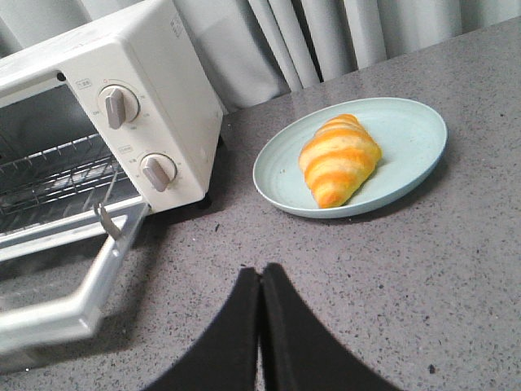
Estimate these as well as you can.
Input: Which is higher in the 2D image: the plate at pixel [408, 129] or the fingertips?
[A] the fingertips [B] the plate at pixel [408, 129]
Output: B
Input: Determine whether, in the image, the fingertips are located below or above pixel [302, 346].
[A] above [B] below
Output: A
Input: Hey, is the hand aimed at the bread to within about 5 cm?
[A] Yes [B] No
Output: B
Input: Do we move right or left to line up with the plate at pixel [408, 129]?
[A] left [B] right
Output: B
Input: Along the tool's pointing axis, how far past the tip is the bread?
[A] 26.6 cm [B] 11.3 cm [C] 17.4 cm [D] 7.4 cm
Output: A
